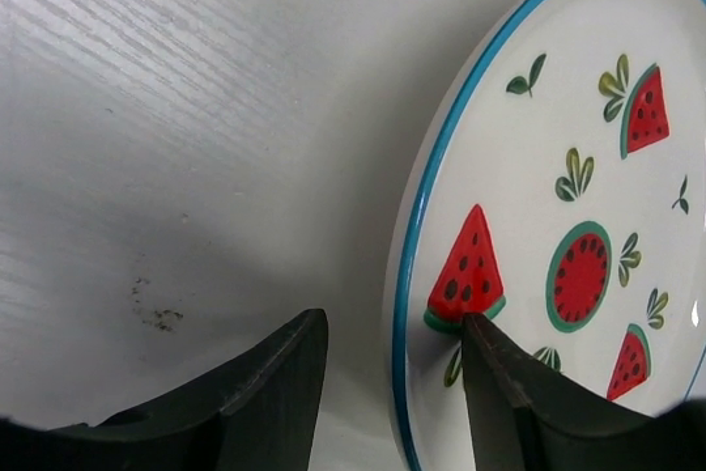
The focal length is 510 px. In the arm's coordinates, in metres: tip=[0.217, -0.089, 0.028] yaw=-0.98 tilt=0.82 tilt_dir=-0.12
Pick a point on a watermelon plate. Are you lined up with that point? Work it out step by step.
Watermelon plate: pixel (575, 229)
Where the gripper would land if it went straight down: (394, 321)
Gap right in the image ~ 0.080 m
Gap up in the image ~ 0.016 m
Image right, in the arm's axes = (cos(yaw), sin(yaw)) = (cos(-0.98), sin(-0.98)) = (0.557, -0.830)
Image up, in the arm's axes = (-sin(yaw), cos(yaw)) = (0.830, 0.557)
Move = gap right * image right + gap up * image up = 0.080 * (0.557, -0.830) + 0.016 * (0.830, 0.557) = (0.058, -0.057) m
New position = tip + move = (0.217, -0.089) + (0.058, -0.057) = (0.275, -0.146) m
Length of the move = sqrt(0.058**2 + (-0.057)**2) = 0.081 m
Lined up (within 0.02 m)? 0.081 >= 0.02, so no
